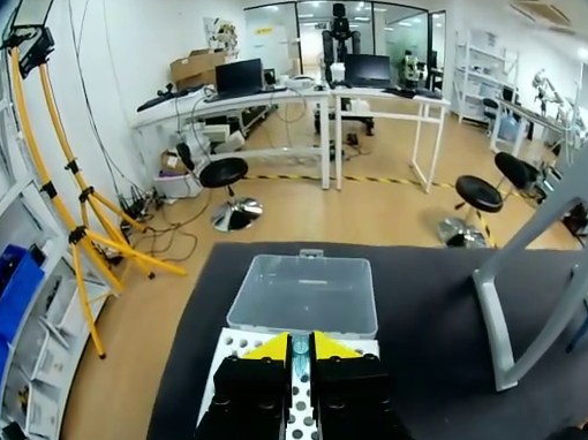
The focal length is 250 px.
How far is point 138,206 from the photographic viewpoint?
6.131ft

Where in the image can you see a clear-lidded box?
[303, 295]

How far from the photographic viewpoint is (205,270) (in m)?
0.324

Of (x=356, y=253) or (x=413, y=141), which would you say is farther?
(x=413, y=141)

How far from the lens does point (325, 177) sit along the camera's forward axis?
70.51 inches

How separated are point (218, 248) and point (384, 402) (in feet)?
1.088

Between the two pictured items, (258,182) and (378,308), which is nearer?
(378,308)

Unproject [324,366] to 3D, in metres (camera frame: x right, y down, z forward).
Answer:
(0.011, 0.051, 0.074)

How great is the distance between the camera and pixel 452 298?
9.74 inches

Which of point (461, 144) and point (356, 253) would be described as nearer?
point (356, 253)

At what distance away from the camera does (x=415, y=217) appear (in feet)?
4.983

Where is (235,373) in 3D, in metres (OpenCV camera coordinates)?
(-0.020, 0.052, 0.070)

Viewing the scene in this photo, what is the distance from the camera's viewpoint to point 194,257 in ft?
4.674

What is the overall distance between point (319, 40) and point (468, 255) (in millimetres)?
5523

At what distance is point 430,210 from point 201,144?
83.99 inches

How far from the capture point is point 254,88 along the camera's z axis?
156.0 centimetres

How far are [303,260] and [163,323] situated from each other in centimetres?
117.4

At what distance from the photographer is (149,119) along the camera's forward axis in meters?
1.537
